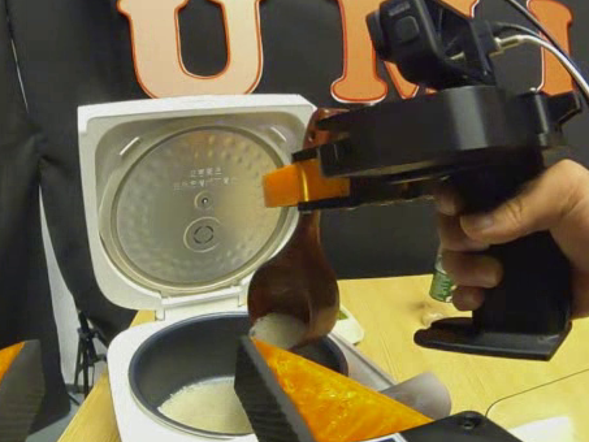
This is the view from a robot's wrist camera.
Question: In this picture, how far from the camera is the spot at pixel <233, 280>? Report lengths in cm. Return JSON.
Answer: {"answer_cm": 47.7}

Question: Is it the case that the pot at <196, 356> lies farther from the camera than the cooker at <211, 436>? Return JSON.
Answer: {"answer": true}

Question: Which is closer: the spot at pixel <190, 141>, the spot at pixel <196, 72>? Return JSON.
Answer: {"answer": "spot at pixel <190, 141>"}

Question: Relative to the camera, is the spot at pixel <325, 46> farther off than the spot at pixel <98, 221>? Return JSON.
Answer: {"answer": true}

Question: Check if the spot at pixel <221, 381> is closer to camera than the spot at pixel <76, 135>. Return JSON.
Answer: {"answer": true}

